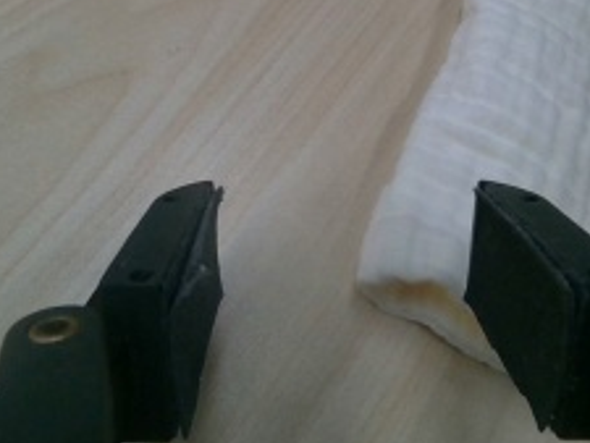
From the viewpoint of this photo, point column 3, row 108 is 13.3 centimeters away.
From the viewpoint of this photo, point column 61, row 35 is 14.5 centimeters away.
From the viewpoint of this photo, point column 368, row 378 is 12.2 centimeters away.
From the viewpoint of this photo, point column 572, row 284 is 7.0 centimeters away.
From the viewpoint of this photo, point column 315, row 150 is 14.5 centimeters away.
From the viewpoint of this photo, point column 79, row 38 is 14.6 centimeters away.
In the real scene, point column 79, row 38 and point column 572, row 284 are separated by 13.1 centimeters, point to point.
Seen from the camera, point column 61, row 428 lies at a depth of 5.4 centimeters.
